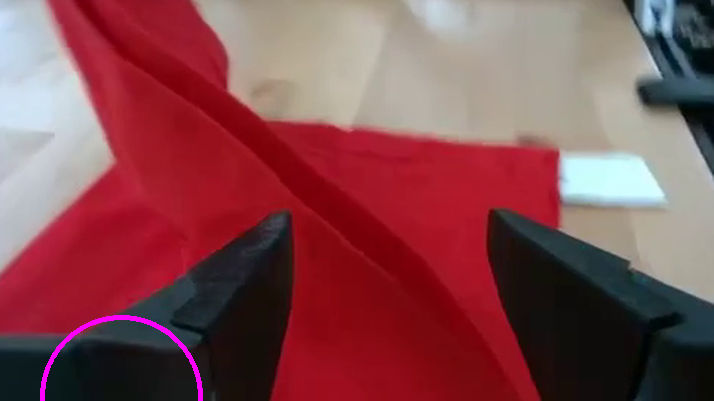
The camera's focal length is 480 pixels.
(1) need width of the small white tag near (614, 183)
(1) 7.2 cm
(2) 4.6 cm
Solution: (2)
